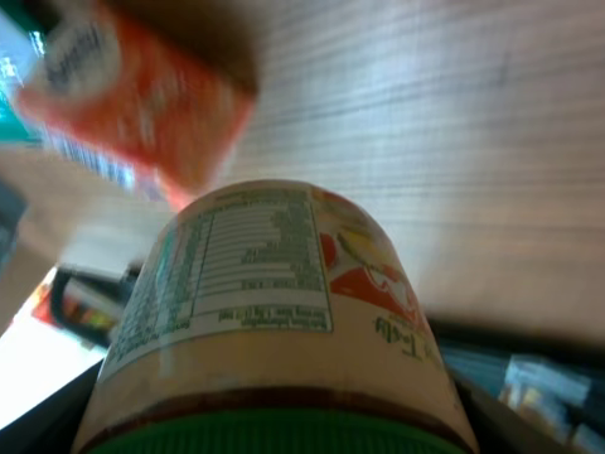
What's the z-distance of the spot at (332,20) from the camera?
12.4 cm
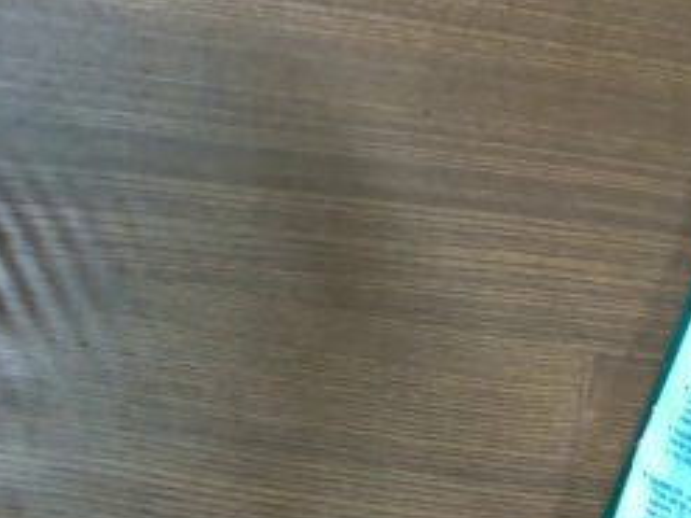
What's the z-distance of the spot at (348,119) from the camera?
33.1 cm
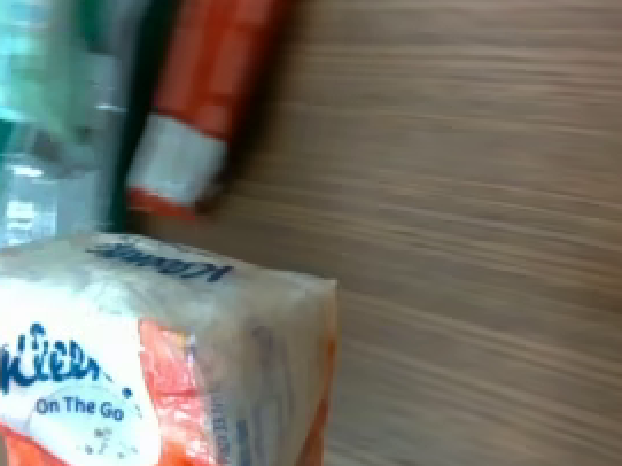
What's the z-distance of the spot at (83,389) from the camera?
9.7 cm
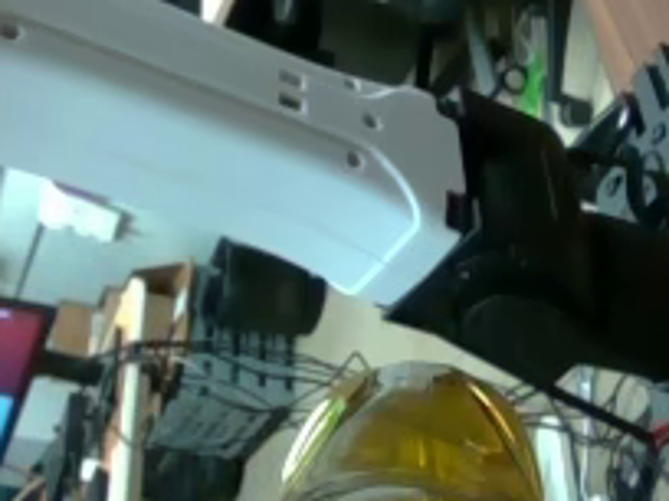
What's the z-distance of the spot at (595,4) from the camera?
62.2 cm
